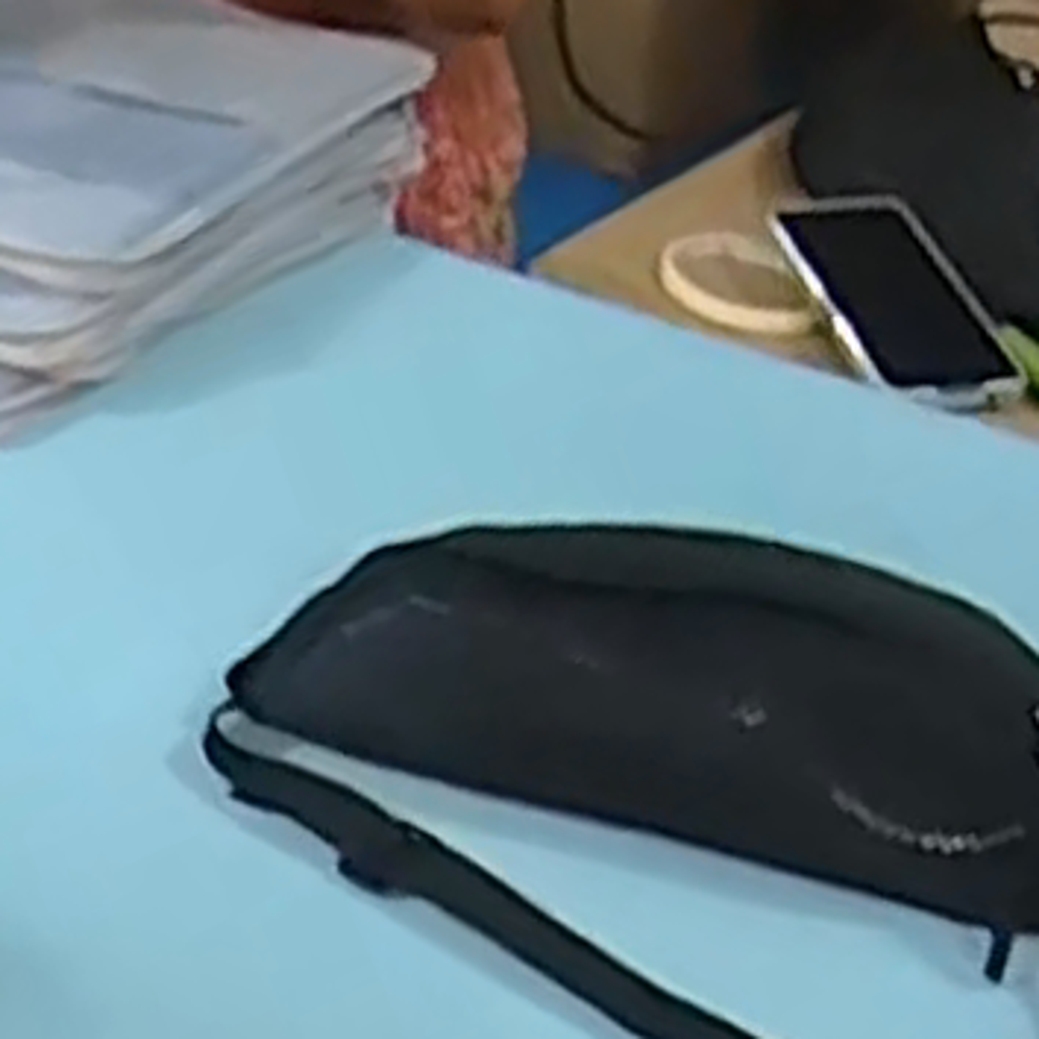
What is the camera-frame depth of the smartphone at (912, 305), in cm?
96.5
